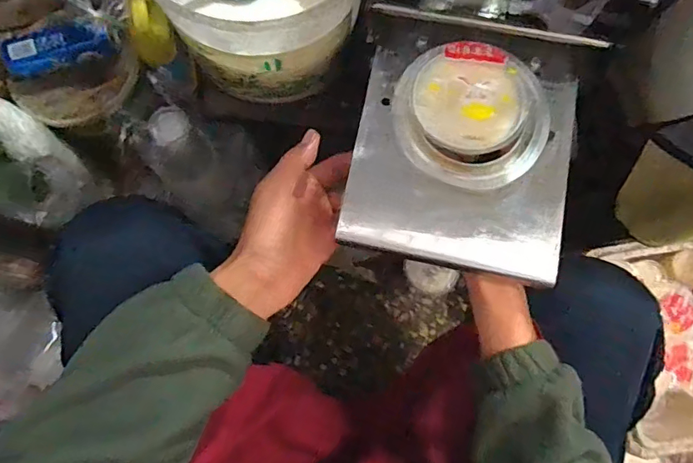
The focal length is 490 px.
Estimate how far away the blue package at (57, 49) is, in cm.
78.8
